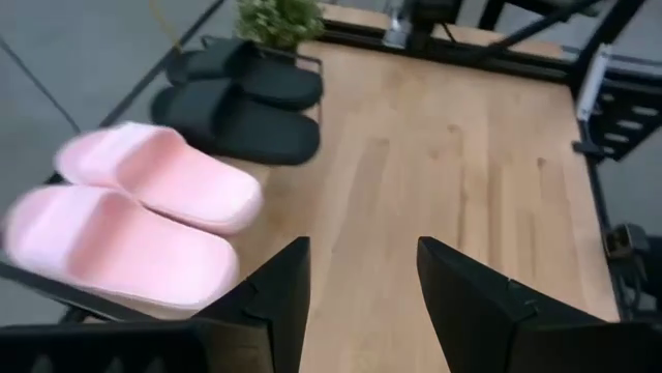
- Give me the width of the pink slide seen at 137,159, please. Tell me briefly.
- 94 millimeters or so.
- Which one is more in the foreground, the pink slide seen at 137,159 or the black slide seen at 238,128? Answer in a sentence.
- The pink slide is closest.
